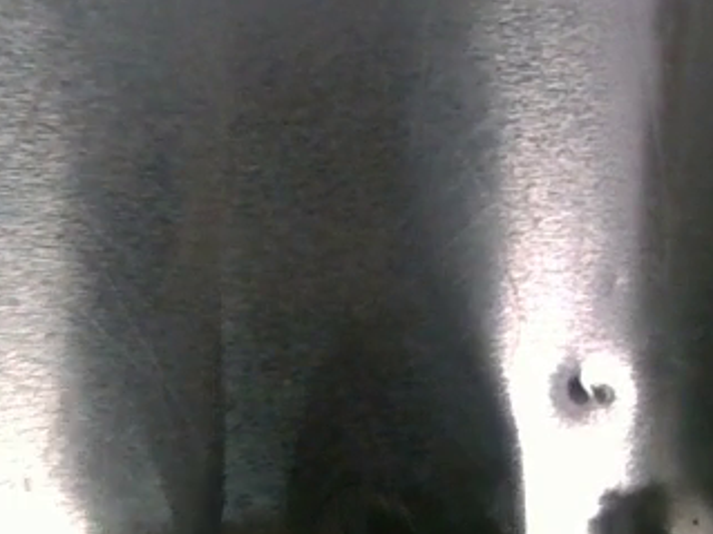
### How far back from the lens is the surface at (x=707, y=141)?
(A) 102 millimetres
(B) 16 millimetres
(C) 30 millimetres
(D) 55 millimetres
(A)

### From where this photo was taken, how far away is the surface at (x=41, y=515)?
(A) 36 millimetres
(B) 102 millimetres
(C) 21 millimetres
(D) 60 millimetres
(B)

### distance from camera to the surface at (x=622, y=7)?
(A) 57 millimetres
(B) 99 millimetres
(B)

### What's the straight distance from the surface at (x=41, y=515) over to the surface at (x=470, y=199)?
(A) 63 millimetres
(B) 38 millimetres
(A)

